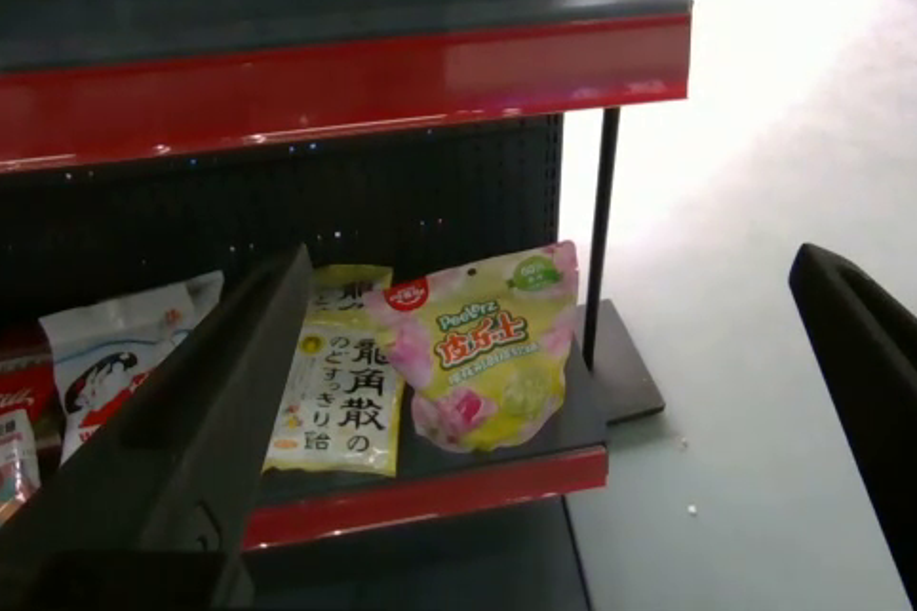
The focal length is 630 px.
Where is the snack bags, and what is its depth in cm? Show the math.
Location: (486, 356)
Edges: (403, 379), (574, 332)
Size in the image = sqrt((574 - 403)^2 + (379 - 332)^2) = 177 px
Real size ≈ 15.5 cm
Distance = focal length * real size / size in the image = 630 * 15.5 / 177 = 55.2 cm
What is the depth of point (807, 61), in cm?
189.8
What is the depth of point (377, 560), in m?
0.89
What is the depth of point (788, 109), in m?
1.75
